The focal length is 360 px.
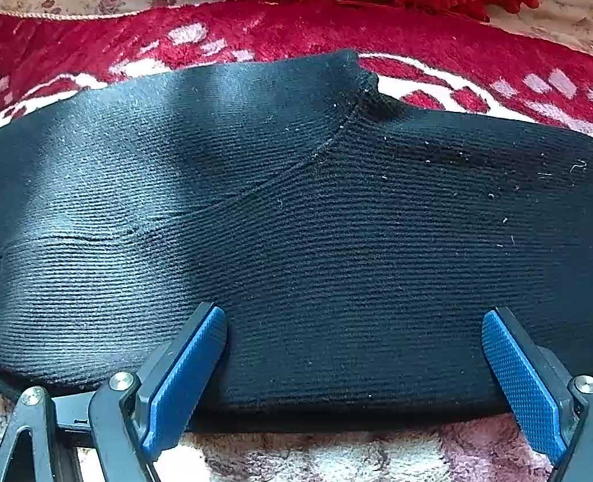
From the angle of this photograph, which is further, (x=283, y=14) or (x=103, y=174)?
(x=283, y=14)

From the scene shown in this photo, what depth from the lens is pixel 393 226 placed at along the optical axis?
11.7 centimetres

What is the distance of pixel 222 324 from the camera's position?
0.357 ft

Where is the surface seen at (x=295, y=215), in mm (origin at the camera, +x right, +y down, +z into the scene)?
(0, -9, 122)

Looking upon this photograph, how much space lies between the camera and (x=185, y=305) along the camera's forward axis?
0.117m

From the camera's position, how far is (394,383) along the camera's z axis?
0.317 feet

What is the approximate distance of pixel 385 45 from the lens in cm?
19.2

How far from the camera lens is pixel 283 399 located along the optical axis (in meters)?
0.098

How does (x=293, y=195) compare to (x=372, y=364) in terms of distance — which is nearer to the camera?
(x=372, y=364)

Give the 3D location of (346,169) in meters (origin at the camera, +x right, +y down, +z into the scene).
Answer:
(0.018, -0.026, 0.124)

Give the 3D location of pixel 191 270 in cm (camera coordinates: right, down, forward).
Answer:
(-3.7, 1.0, 12.1)

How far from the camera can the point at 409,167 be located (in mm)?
123

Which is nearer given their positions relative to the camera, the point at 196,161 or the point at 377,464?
the point at 377,464

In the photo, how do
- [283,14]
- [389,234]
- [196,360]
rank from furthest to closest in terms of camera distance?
[283,14]
[389,234]
[196,360]

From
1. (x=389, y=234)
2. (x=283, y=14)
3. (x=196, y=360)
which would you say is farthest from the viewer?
(x=283, y=14)

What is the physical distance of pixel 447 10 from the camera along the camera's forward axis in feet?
0.865

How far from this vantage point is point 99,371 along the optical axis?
0.105 meters

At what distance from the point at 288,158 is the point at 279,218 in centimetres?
2.4

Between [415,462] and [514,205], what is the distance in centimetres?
10.5

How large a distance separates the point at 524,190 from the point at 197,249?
12.8 centimetres

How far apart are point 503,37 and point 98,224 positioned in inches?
11.28

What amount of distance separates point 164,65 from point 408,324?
19.8cm

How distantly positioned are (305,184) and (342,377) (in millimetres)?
67
